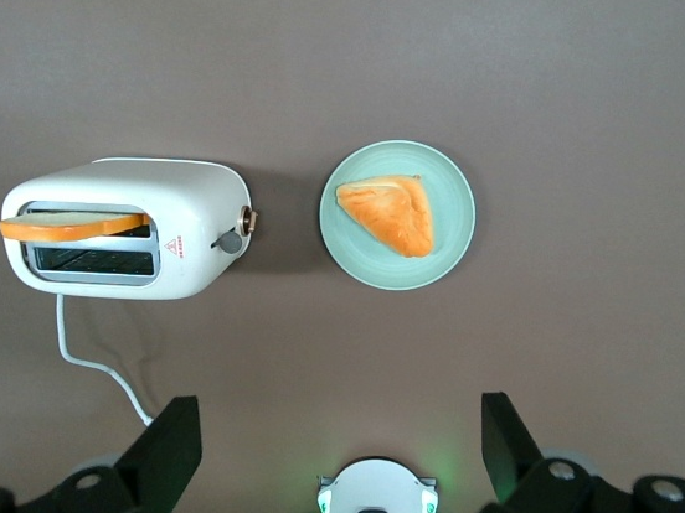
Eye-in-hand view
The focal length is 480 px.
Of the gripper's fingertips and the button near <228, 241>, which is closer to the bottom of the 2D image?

The gripper's fingertips are nearer the bottom of the 2D image than the button near <228, 241>.

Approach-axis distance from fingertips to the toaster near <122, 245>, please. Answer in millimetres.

342 millimetres in the pointing direction.

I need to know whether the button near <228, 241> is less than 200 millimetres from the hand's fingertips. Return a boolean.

false

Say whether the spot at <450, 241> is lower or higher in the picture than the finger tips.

In the picture, the spot at <450, 241> appears higher than the finger tips.

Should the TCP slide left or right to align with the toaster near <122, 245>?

Should be left.

